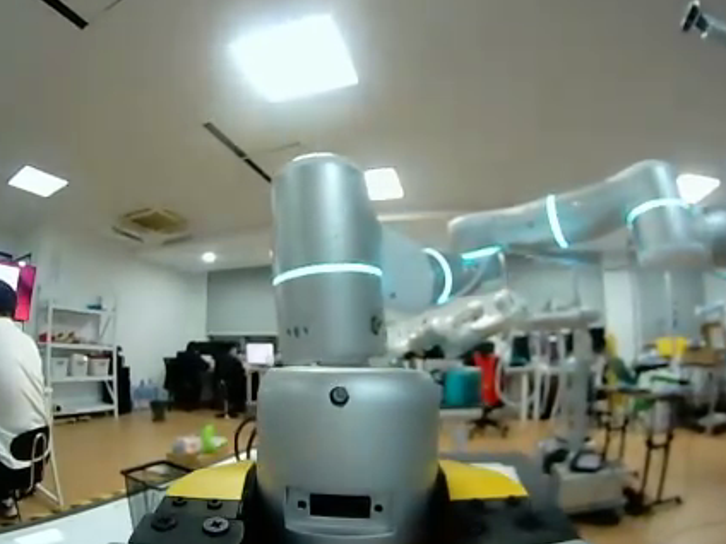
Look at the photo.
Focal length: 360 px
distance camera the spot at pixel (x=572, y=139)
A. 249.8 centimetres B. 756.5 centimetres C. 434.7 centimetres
A
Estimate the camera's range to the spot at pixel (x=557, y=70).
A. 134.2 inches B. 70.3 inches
B
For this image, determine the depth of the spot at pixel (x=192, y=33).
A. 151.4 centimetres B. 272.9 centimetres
A
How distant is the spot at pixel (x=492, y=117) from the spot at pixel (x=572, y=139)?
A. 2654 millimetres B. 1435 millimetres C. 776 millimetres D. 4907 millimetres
C
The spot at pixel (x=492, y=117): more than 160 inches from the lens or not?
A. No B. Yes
A
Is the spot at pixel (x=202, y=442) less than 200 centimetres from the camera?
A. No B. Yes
A
